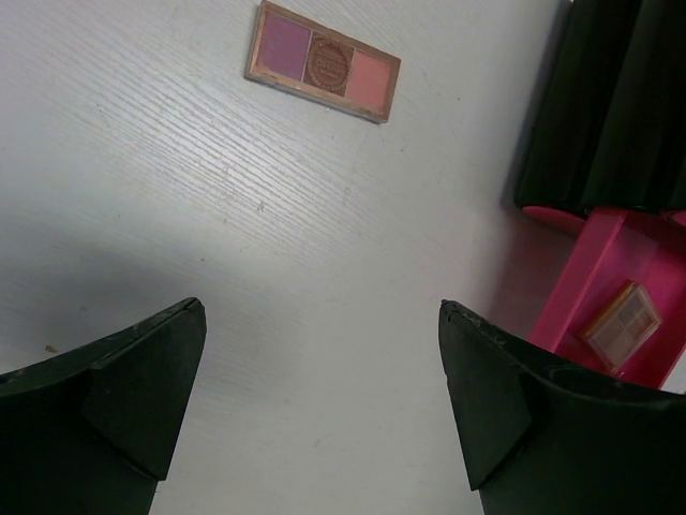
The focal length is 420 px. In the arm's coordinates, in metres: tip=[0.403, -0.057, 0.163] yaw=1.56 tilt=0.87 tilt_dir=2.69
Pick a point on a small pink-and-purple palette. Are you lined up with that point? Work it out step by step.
Small pink-and-purple palette: pixel (322, 62)
Going straight down, the gripper lands at: (226, 262)
Error right in the image ~ 0.064 m
Error up in the image ~ 0.134 m
Image right, in the arm's axes = (cos(yaw), sin(yaw)) = (cos(1.56), sin(1.56)) = (0.011, 1.000)
Image up, in the arm's axes = (-sin(yaw), cos(yaw)) = (-1.000, 0.011)
Move = error right * image right + error up * image up = 0.064 * (0.011, 1.000) + 0.134 * (-1.000, 0.011) = (-0.133, 0.065) m
New position = tip + move = (0.403, -0.057) + (-0.133, 0.065) = (0.270, 0.008) m
Distance to move = sqrt((-0.133)**2 + 0.065**2) = 0.148 m
Lined up (within 0.02 m)? 0.148 >= 0.02, so no
